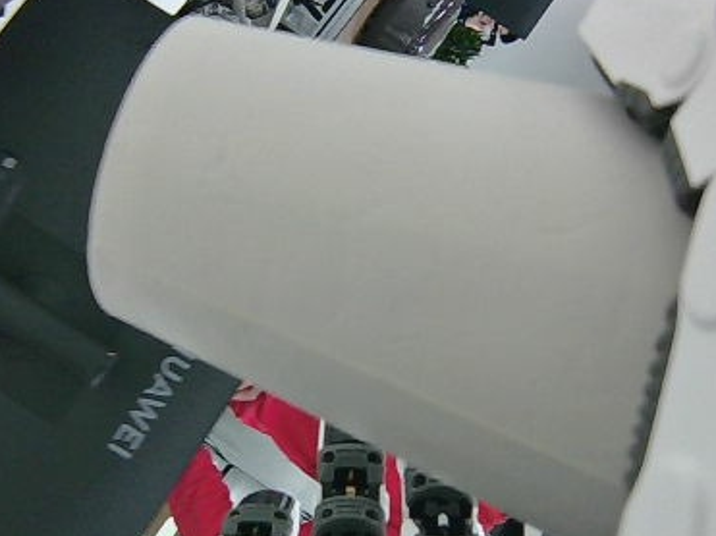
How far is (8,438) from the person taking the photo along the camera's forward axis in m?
0.659

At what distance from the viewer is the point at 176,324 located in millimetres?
132

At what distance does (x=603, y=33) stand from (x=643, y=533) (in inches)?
2.54

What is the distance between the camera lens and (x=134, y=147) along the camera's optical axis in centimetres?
12.9

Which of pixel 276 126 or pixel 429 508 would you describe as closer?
pixel 276 126

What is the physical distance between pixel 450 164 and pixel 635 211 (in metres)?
0.023

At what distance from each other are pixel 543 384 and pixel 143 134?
0.066m

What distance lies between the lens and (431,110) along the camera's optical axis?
4.62 inches

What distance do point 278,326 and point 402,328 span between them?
0.060 ft

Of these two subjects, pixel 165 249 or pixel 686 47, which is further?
pixel 165 249

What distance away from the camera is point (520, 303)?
4.17 inches

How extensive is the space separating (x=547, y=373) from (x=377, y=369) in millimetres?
22

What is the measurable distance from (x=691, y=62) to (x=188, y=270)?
69 mm

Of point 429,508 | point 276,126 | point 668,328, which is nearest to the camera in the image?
point 668,328

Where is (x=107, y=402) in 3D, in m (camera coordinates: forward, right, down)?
(0.665, -0.188, 0.101)

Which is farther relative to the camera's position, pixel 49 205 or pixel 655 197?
pixel 49 205

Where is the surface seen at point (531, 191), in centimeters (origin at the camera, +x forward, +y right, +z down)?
(10.8, 2.1, -0.9)

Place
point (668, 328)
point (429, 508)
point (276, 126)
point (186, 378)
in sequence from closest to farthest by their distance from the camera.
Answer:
point (668, 328) < point (276, 126) < point (429, 508) < point (186, 378)

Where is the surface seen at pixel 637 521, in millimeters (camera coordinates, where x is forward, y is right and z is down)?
(79, 25, 23)

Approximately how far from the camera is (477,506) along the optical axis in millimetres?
213

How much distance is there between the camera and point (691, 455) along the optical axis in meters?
0.076

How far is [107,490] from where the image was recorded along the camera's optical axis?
2.142ft

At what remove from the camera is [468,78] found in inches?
4.72
